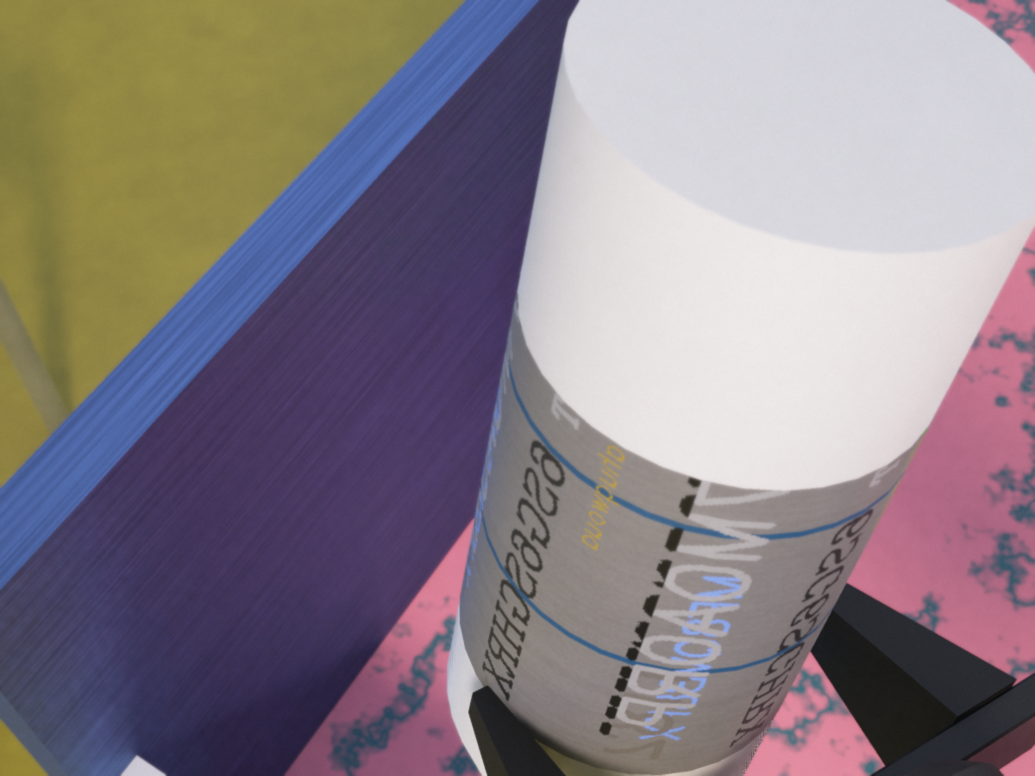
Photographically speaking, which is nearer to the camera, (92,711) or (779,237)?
(779,237)

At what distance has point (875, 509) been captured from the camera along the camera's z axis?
0.640ft

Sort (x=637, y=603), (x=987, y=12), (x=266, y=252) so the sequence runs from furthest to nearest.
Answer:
(x=987, y=12) > (x=266, y=252) > (x=637, y=603)

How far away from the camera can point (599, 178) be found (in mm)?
161

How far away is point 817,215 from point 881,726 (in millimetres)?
131

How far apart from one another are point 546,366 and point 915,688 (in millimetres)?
99

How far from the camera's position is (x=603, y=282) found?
167 millimetres

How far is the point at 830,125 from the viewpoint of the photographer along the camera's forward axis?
164mm

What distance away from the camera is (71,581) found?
0.377 metres

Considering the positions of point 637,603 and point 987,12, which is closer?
point 637,603

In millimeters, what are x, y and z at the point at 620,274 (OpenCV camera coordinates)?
(12, -13, 164)

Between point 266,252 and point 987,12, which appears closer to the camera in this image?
point 266,252

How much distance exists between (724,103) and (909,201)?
0.024m

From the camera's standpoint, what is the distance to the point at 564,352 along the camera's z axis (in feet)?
0.591

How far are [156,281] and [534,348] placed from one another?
159.7 centimetres

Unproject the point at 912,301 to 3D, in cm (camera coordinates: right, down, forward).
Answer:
(4.3, -0.9, 15.7)

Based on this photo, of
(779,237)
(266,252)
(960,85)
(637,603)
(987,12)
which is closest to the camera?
(779,237)

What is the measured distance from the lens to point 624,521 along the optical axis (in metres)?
0.189

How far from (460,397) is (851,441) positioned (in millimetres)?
403

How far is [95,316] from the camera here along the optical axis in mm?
1692

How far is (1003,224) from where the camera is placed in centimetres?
15.6

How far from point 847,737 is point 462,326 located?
0.242 m

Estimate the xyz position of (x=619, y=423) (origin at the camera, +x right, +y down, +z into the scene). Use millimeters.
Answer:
(13, 4, 178)
